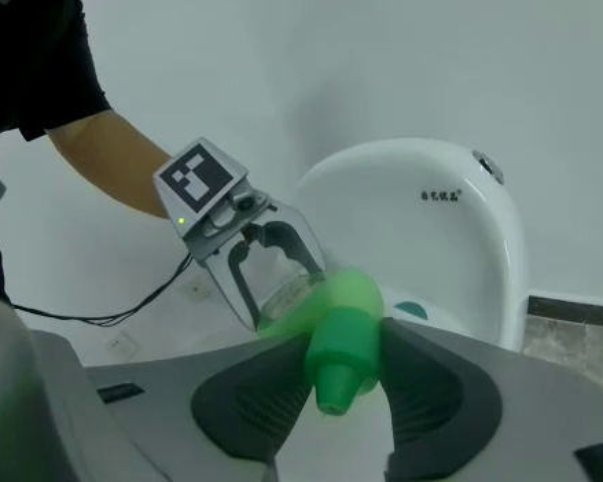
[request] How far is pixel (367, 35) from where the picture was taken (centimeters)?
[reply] 37.1 centimeters
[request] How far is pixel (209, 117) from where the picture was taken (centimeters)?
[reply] 73.8 centimeters
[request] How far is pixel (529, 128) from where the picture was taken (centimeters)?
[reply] 23.7 centimeters
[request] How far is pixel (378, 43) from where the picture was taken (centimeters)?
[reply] 36.9 centimeters
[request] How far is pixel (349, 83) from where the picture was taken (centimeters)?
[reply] 50.4 centimeters
